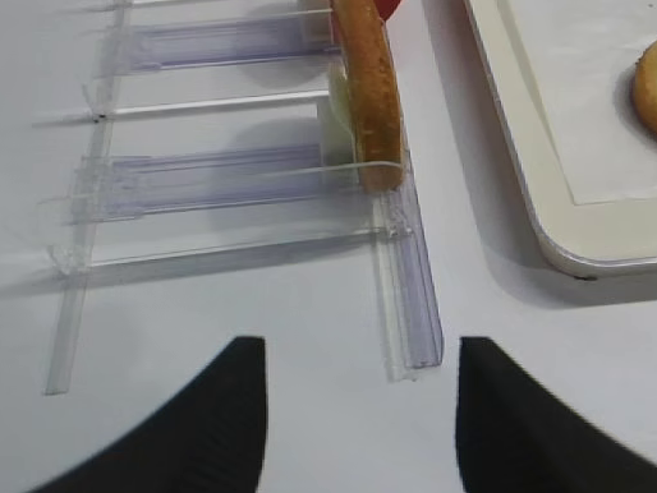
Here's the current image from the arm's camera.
what is distance of the bare table at (207, 330) to the camera -> 31.0 centimetres
What's the distance between the bare table at (207, 330) and the surface at (456, 134)? -> 18.1 centimetres
Depth estimate for the surface at (191, 464), please. -> 7.5 centimetres
